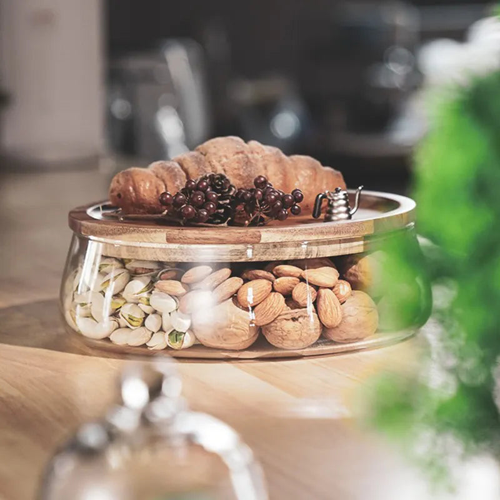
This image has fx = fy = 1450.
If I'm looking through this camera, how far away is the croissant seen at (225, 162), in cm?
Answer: approx. 89.0 cm
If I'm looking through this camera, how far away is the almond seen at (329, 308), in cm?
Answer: approx. 82.0 cm
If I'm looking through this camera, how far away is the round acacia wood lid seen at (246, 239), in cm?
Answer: approx. 80.4 cm
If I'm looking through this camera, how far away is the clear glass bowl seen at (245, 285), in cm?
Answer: approx. 80.9 cm
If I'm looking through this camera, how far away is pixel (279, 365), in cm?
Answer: approx. 82.7 cm
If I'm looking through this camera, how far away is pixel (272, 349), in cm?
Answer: approx. 82.9 cm
